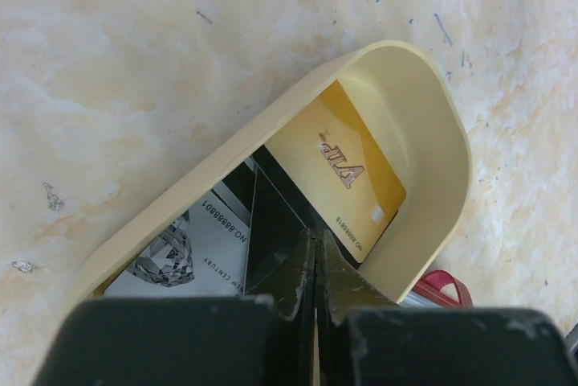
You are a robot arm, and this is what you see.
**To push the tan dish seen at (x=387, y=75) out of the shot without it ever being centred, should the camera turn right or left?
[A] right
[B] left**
B

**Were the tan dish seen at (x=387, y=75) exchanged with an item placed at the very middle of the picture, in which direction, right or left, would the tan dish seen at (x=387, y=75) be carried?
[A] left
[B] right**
A

